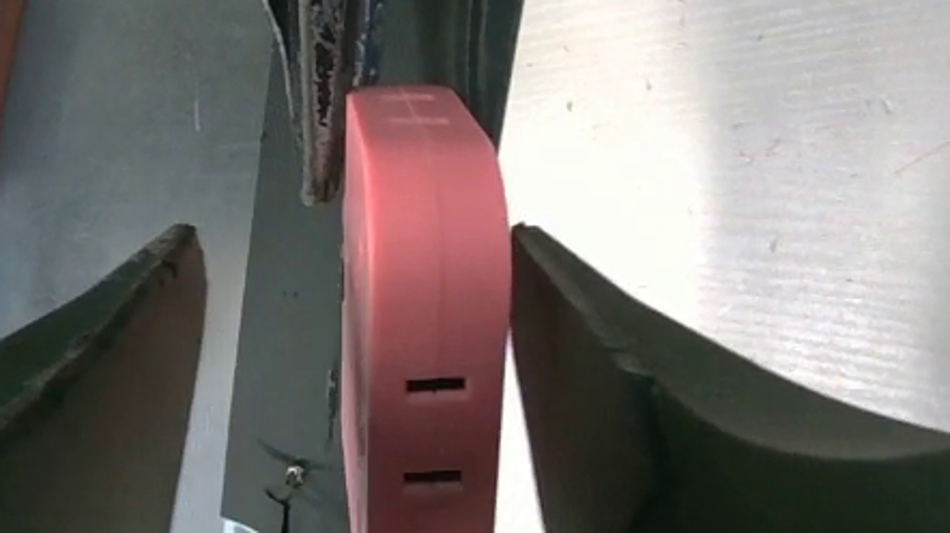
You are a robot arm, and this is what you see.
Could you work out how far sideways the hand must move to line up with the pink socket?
right by 9 mm

